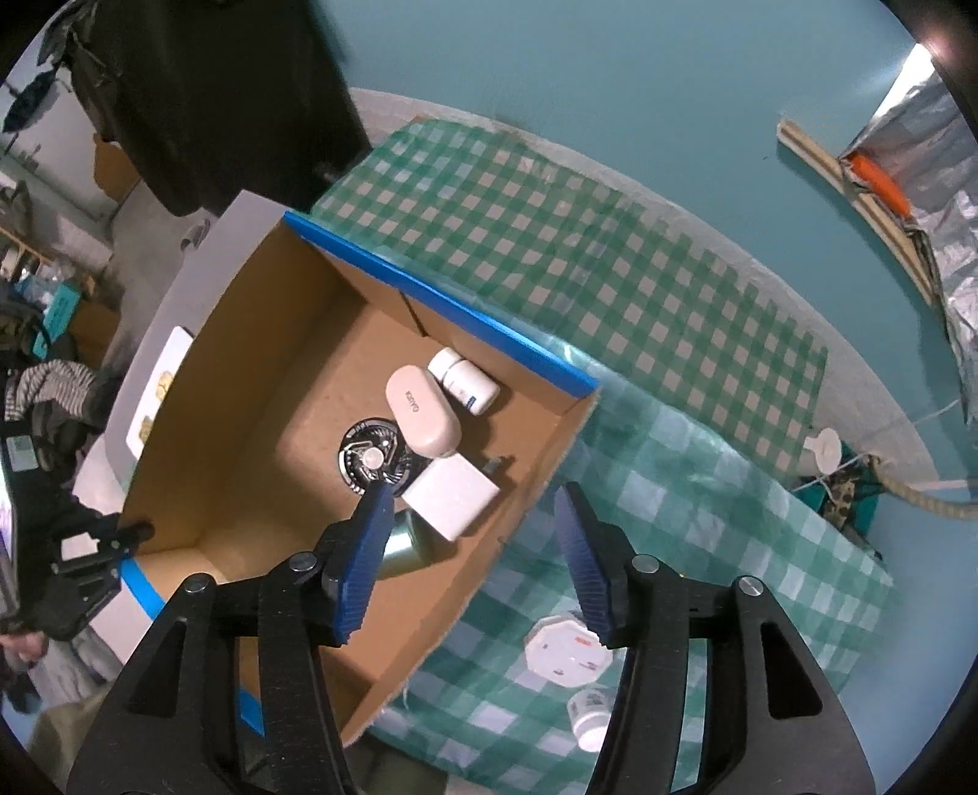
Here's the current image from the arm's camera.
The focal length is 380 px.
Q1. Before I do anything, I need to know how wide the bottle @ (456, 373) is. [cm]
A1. 2.6 cm

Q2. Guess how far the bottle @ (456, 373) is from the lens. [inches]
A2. 10.3 in

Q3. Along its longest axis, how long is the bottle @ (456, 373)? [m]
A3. 0.052 m

